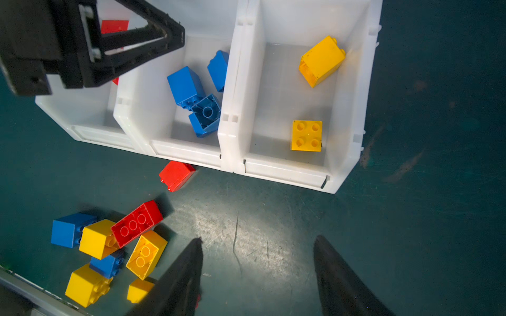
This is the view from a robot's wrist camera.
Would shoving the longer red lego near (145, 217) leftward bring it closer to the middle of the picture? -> No
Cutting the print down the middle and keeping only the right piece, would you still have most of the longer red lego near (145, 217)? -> No
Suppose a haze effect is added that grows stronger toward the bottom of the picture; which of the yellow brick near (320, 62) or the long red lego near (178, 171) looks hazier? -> The long red lego
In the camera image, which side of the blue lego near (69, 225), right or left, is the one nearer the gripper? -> Right
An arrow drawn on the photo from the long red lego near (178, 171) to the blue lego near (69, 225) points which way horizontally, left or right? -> Left
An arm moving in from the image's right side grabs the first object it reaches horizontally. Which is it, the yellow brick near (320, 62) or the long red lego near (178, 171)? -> The yellow brick
